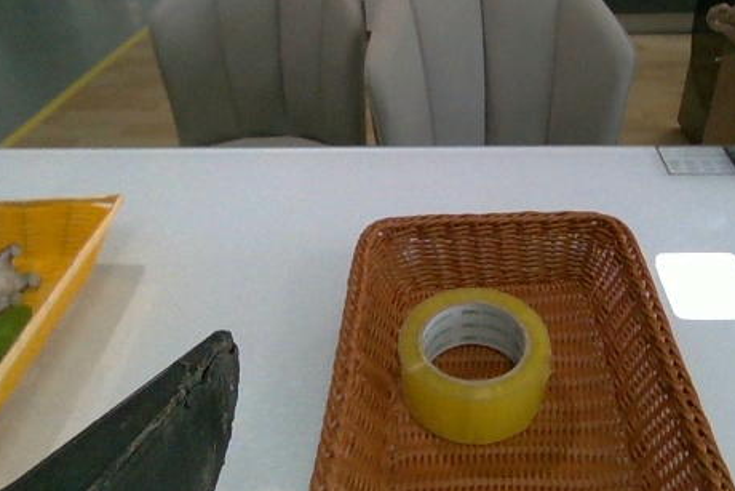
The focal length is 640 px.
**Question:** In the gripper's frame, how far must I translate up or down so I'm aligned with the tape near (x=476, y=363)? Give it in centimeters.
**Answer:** You'd move 29.9 centimeters down.

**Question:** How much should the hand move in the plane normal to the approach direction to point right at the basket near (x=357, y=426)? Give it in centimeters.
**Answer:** Shift 7.0 centimeters left and 27.0 centimeters down.

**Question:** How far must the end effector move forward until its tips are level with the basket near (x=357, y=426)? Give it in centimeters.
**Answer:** Something like 21.9 centimeters.

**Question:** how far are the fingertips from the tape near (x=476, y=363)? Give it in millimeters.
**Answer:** Something like 431 millimeters.

